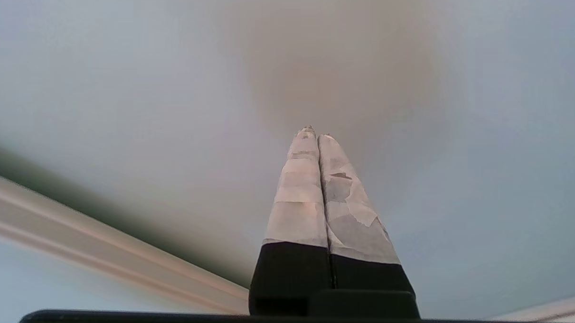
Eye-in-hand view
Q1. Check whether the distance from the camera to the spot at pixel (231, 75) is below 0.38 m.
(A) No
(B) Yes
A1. B

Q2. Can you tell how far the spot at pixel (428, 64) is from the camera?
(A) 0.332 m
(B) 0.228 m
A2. B

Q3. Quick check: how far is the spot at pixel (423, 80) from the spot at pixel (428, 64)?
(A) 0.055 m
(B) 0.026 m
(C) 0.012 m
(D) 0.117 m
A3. C

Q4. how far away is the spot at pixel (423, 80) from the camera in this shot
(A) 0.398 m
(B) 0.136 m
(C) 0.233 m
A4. C

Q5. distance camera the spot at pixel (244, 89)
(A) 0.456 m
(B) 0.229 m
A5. B

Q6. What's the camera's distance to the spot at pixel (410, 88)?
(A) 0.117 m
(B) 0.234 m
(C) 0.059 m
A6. B

